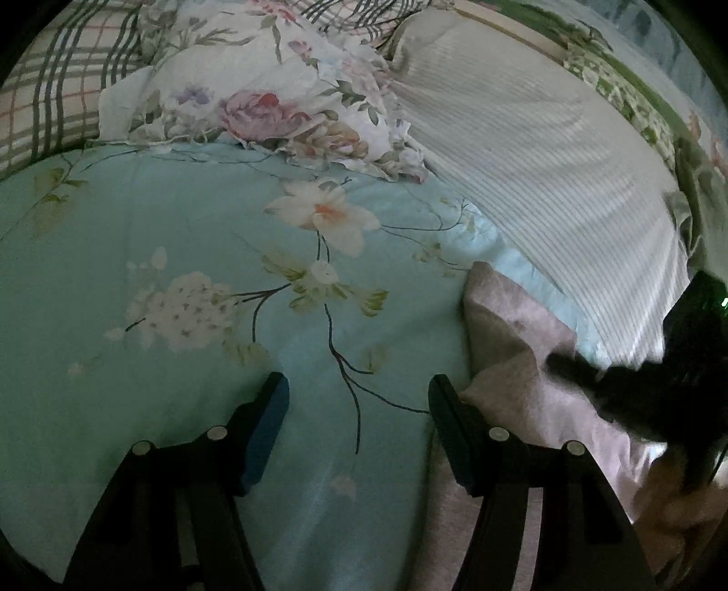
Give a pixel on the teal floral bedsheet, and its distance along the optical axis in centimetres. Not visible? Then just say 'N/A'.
<182, 227>, 13.7 centimetres
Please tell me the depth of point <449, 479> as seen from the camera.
11.4 centimetres
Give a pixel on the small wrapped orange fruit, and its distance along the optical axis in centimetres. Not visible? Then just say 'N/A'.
N/A
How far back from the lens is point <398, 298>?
19.4 centimetres
